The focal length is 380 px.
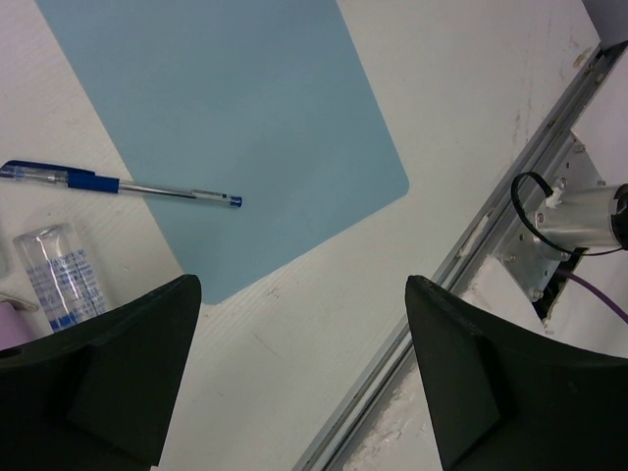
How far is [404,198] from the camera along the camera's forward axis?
0.364m

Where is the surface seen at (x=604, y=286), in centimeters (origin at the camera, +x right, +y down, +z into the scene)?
(38.5, 6.1, 50.6)

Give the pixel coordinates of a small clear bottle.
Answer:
(59, 270)

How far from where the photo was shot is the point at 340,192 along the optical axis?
33.3cm

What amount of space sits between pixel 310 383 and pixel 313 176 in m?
0.175

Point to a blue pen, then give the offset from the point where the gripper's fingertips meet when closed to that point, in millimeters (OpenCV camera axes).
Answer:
(118, 184), offset (-126, -53, 104)

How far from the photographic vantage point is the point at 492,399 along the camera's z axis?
77 millimetres

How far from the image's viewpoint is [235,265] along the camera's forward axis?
11.59 inches

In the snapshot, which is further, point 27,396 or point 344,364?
point 344,364

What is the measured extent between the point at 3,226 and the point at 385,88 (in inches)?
12.25

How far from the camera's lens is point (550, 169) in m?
0.445

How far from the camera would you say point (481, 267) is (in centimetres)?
40.2

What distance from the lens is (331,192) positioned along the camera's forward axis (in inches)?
12.97

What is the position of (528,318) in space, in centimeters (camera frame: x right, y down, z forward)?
(24.1, 8.9, 43.3)

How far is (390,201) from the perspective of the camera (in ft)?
1.171

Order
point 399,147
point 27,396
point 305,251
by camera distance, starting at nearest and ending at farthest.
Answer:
point 27,396 < point 305,251 < point 399,147

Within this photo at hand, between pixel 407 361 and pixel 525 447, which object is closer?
pixel 525 447

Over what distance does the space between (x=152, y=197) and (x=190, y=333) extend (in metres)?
0.159

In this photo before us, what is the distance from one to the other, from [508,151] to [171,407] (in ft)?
1.413
